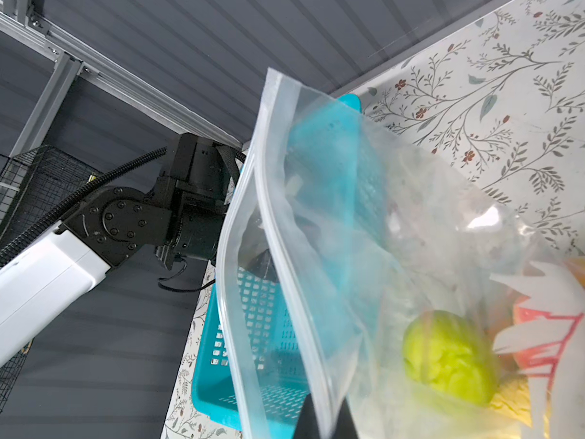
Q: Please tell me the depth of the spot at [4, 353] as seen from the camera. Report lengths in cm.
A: 29.1 cm
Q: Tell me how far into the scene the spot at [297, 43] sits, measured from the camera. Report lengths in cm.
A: 57.4 cm
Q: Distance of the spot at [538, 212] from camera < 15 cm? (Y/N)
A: N
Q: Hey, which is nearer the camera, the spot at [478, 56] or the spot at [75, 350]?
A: The spot at [478, 56]
